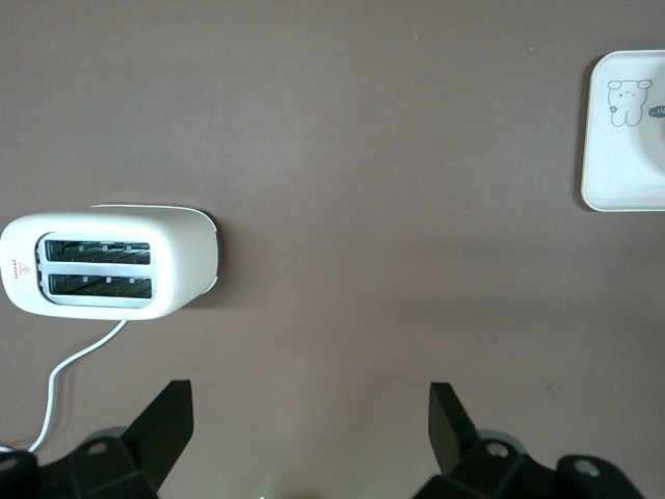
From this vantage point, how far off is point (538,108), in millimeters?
579 mm.

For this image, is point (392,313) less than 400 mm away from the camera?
Nope.

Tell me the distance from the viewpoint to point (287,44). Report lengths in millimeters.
579 mm.

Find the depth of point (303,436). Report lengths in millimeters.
675 mm.

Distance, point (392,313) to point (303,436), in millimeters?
259 mm.

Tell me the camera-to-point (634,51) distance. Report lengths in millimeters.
558 mm.

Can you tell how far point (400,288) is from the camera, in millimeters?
629 mm.

